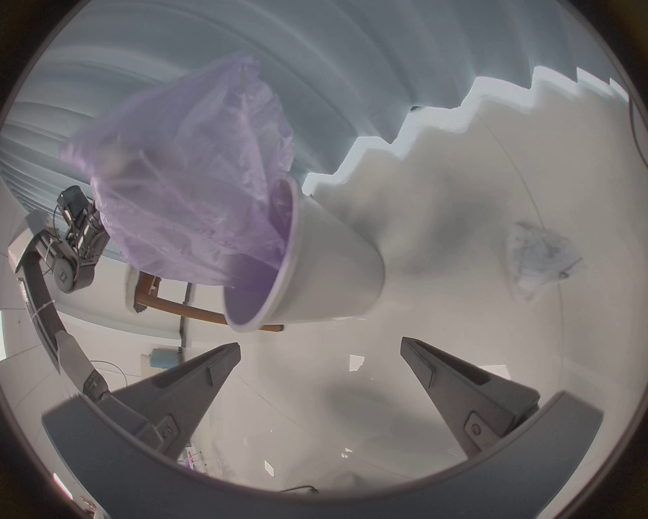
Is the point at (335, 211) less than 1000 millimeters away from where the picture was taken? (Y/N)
Y
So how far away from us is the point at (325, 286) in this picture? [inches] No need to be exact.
Looks like 8 inches.
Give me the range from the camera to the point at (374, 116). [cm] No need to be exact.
Close to 29 centimeters.
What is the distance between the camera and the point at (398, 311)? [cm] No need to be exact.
That's 29 centimeters.
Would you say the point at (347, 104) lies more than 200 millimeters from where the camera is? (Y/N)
Y
